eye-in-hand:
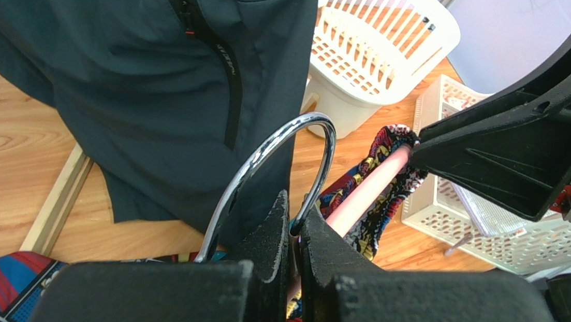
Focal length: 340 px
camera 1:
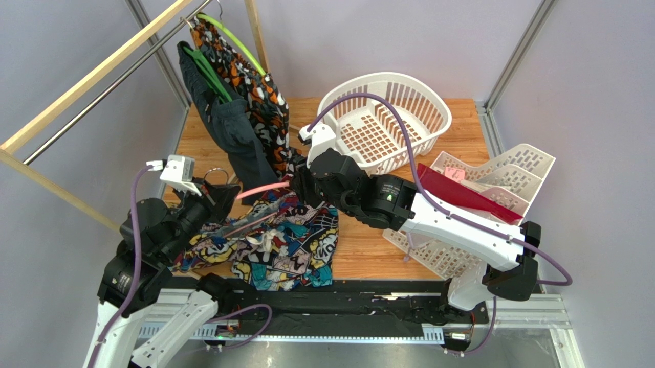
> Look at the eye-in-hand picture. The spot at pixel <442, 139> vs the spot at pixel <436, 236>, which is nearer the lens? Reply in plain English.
Looks like the spot at pixel <442, 139>.
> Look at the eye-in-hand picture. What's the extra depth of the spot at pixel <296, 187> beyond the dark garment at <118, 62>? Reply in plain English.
The gap is 31.1cm.
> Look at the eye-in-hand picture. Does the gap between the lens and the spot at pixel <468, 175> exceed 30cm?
No.
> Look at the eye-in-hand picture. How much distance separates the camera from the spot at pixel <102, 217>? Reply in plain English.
Roughly 45.0cm.
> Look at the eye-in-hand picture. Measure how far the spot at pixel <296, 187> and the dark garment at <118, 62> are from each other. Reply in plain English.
About 36.2cm.
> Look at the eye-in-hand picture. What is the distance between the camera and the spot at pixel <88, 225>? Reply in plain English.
Maybe 44.0cm.
